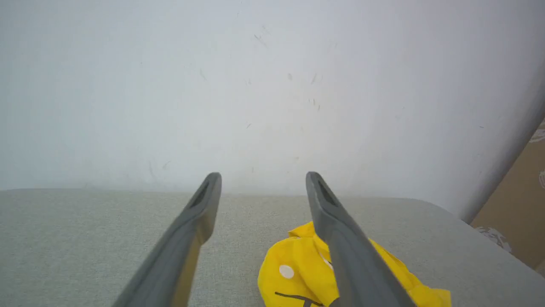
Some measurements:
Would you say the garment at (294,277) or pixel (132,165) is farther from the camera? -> pixel (132,165)
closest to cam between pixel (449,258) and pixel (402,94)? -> pixel (449,258)
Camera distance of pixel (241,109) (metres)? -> 0.512m
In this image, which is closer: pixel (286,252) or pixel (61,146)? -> pixel (286,252)
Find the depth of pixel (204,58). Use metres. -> 0.455m
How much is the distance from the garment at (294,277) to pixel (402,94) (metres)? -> 0.551m
